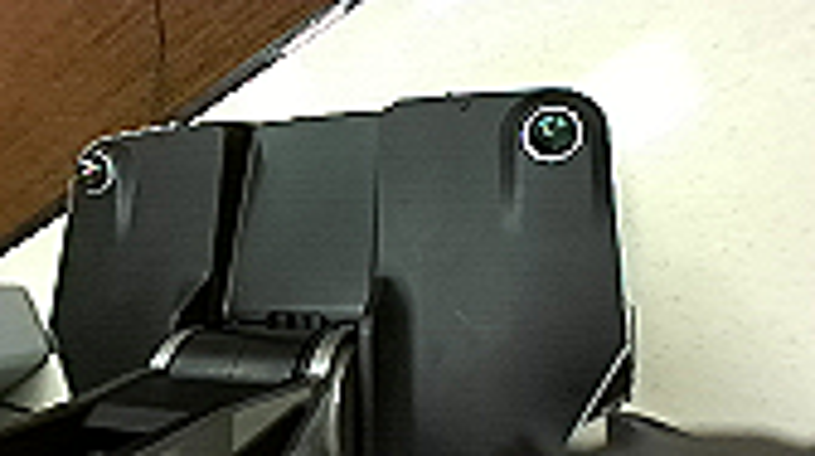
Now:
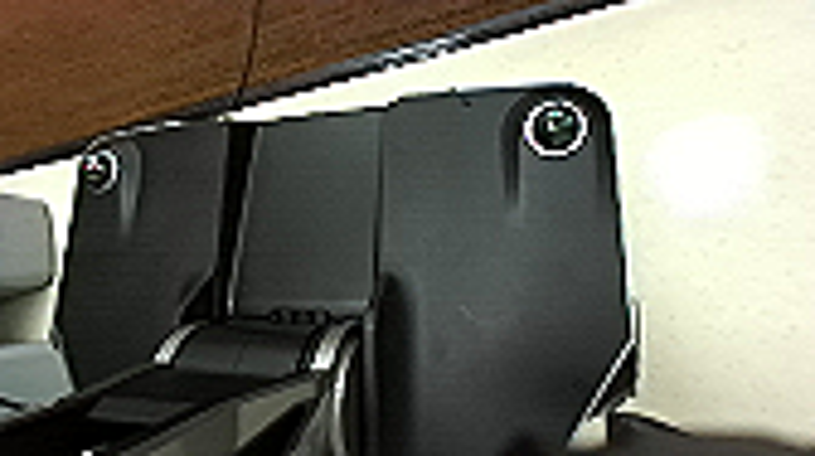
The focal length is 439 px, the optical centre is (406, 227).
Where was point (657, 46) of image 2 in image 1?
out of view
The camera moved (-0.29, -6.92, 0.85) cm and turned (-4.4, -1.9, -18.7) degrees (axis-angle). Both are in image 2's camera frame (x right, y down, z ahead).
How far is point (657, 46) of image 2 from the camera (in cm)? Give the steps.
Same point in image 1: out of view, so can't triangulate
Estimated depth ≈ 65.5 cm
